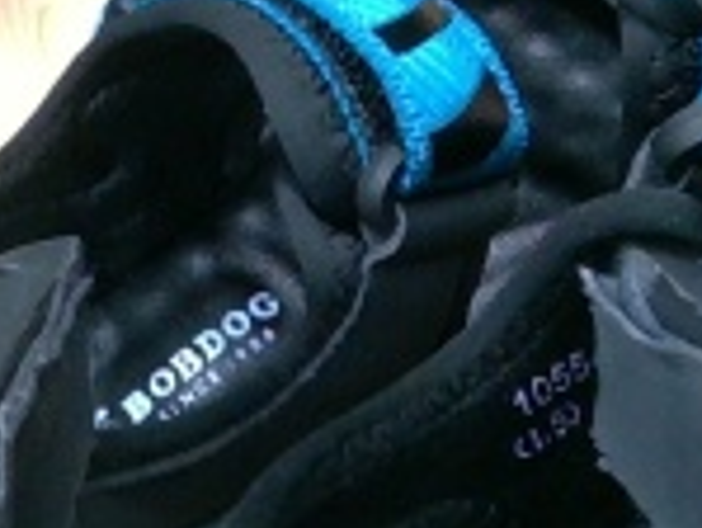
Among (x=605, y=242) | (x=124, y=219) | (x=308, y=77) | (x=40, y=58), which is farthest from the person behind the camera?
(x=40, y=58)

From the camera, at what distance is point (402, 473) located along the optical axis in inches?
4.94

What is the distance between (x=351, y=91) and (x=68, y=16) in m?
0.155

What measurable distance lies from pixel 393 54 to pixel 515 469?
49 mm

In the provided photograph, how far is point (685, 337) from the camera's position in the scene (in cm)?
8.7

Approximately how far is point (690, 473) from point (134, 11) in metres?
0.094

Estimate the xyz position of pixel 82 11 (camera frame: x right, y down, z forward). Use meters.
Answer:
(-0.067, -0.063, 0.251)

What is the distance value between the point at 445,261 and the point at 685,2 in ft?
0.146

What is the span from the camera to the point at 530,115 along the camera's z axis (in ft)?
0.476

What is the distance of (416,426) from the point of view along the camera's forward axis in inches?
4.87

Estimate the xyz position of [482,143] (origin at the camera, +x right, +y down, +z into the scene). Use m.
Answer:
(0.015, -0.014, 0.116)

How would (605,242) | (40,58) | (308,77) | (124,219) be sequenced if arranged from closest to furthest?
(605,242), (308,77), (124,219), (40,58)

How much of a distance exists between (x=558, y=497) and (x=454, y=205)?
0.033 m

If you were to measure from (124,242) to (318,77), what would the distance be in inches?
1.75

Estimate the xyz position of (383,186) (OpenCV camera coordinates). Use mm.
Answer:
(4, -9, 118)

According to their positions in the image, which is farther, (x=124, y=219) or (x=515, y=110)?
(x=124, y=219)

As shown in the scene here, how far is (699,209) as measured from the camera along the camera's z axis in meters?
0.100

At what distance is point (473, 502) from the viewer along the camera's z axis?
0.114 m

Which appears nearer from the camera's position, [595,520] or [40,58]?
[595,520]

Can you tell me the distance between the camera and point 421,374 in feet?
0.388

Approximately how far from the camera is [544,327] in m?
0.103

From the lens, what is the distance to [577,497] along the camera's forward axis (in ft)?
0.363

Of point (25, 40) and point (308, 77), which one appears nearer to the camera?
point (308, 77)
